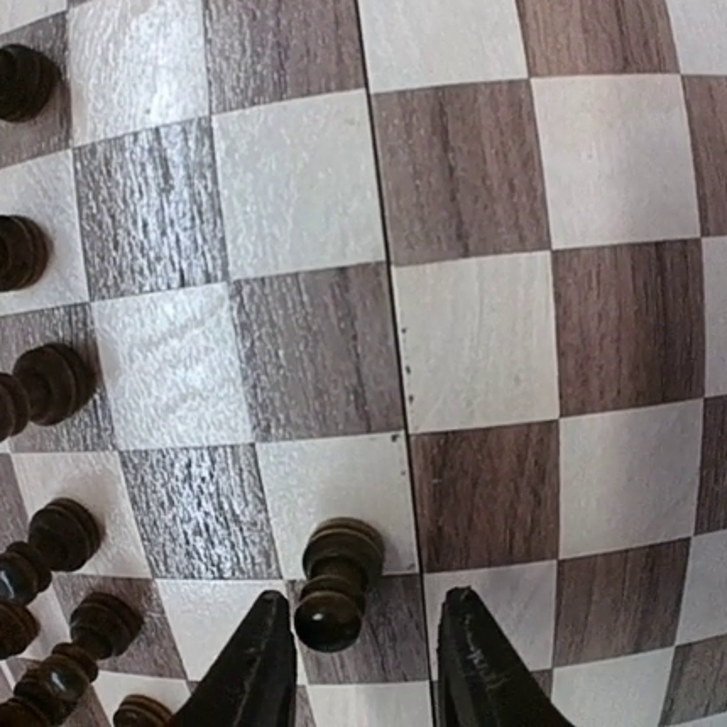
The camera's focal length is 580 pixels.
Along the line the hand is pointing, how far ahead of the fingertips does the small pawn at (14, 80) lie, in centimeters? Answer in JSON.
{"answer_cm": 4}
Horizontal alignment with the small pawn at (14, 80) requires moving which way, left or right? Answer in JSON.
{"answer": "left"}
